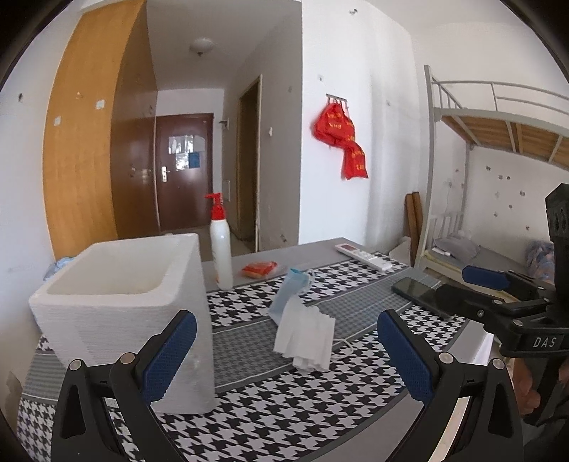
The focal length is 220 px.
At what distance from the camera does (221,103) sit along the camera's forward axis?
3.162m

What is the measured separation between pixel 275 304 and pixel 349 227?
1.589 metres

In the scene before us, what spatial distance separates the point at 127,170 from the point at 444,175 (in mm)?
3027

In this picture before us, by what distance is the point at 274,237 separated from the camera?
2.003 m

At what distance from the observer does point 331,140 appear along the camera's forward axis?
1.400 m

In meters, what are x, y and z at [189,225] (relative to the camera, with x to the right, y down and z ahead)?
(-1.727, -0.385, 3.646)

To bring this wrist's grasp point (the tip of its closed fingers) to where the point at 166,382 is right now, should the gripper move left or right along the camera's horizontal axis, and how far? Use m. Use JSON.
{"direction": "left", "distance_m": 0.049}

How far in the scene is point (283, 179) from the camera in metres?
1.679

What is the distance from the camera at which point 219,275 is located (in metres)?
0.430

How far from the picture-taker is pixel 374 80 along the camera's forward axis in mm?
1456

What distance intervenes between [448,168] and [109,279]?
2.613 metres

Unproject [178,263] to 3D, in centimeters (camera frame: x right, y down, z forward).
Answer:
(-10.1, 1.6, 18.9)

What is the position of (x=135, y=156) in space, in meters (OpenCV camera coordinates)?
(-1.483, -0.895, 1.646)

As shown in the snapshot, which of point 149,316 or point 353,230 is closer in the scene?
point 149,316

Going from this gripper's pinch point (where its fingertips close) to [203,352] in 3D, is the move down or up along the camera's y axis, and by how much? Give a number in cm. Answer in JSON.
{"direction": "down", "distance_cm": 7.8}

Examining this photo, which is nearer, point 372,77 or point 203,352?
point 203,352

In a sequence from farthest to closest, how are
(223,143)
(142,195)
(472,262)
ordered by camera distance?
1. (223,143)
2. (142,195)
3. (472,262)

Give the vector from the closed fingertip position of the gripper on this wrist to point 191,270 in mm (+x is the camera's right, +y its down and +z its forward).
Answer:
(-98, -11, 82)

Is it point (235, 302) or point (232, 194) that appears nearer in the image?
point (235, 302)

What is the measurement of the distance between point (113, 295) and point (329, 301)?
36.9cm

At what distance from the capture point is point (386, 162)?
1816 mm

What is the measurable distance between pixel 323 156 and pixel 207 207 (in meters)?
2.793

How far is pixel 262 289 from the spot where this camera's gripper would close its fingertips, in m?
0.334

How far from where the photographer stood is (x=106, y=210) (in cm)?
101.0

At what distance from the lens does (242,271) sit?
0.503 meters

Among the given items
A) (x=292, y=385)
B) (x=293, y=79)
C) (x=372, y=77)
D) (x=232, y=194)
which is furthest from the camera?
(x=232, y=194)

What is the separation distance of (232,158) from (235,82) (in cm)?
123.4
